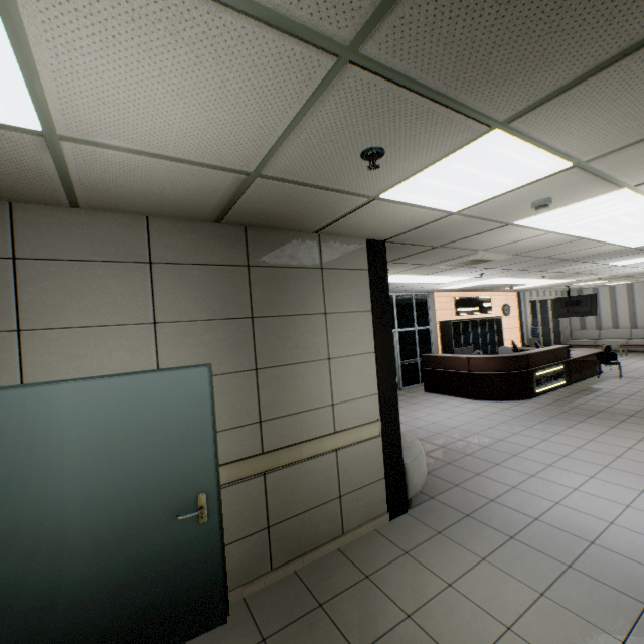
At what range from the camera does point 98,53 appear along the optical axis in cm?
111

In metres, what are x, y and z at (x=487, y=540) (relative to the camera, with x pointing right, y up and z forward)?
(1.69, -2.23, 3.28)

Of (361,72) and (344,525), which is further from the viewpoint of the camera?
(344,525)

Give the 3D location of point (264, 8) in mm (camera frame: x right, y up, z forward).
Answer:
(-182, 985, 1012)

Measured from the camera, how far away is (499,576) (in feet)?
9.27

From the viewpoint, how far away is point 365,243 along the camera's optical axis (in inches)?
150

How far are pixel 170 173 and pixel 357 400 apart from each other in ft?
9.09

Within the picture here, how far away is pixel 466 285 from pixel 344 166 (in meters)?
9.31

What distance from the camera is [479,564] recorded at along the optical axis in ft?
9.78

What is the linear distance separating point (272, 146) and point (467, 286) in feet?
33.3

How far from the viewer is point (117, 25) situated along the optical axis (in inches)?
40.0

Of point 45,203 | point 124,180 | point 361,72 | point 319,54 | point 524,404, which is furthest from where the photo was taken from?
point 524,404

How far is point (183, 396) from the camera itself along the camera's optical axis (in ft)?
8.15

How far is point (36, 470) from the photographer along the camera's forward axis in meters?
2.07

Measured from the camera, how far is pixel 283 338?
3176 millimetres

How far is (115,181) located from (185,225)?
77 cm

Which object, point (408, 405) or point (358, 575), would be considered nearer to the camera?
point (358, 575)

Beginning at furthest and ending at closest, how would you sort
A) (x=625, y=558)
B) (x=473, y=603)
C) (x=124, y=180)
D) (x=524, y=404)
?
(x=524, y=404) → (x=625, y=558) → (x=473, y=603) → (x=124, y=180)

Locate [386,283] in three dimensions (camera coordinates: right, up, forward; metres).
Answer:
(0.79, 0.47, 3.91)

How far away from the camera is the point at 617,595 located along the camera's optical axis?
2.55 metres

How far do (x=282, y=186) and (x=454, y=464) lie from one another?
4.84 meters

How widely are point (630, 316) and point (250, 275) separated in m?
19.9
